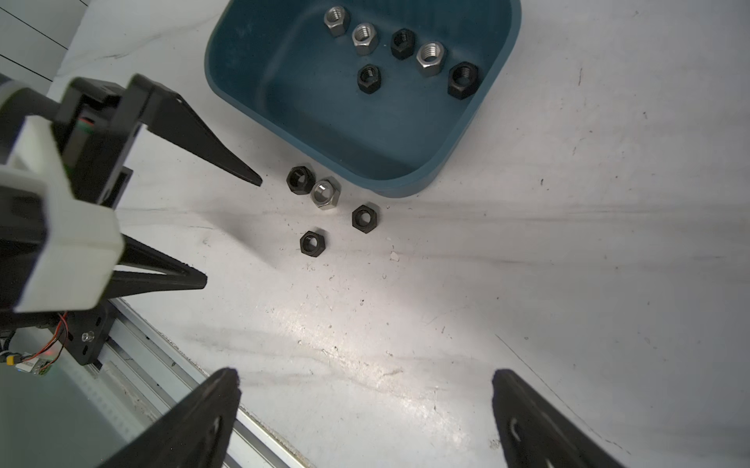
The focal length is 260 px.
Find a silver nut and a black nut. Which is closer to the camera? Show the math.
Silver nut: pixel (363, 34), depth ≈ 27.1 cm
Black nut: pixel (465, 73), depth ≈ 23.1 cm
Comparison: 23.1 < 27.1
Closer to the camera: black nut
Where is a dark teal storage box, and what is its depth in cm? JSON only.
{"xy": [384, 137], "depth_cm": 25.2}
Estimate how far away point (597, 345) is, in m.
0.183
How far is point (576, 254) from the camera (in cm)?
19.5
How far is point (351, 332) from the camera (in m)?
0.233
